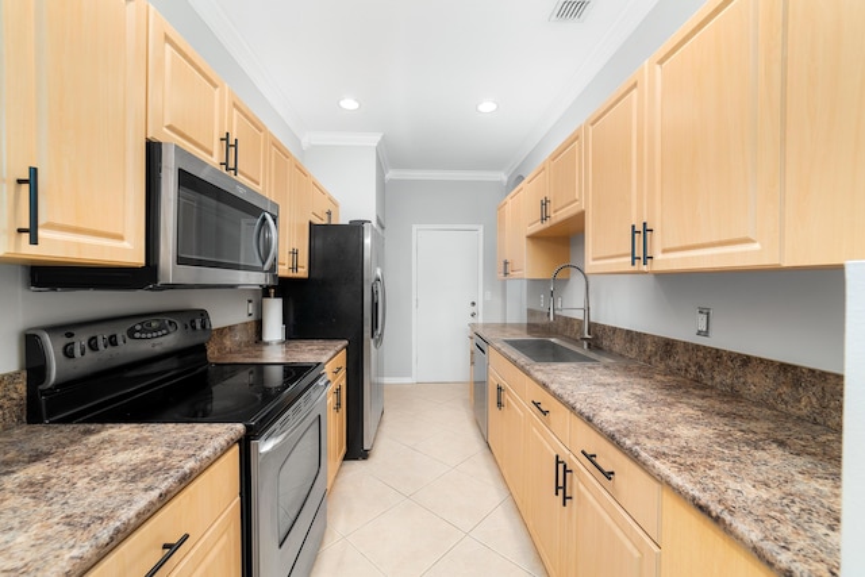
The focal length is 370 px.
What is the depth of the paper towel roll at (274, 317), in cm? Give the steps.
Edges: (273, 296), (273, 343)
Actual size ≈ 31.5 cm
Size in the image = 343 − 296 = 47 px
Depth = focal length × actual size ÷ size in the image = 370 × 31.5 ÷ 47 = 248.0 cm
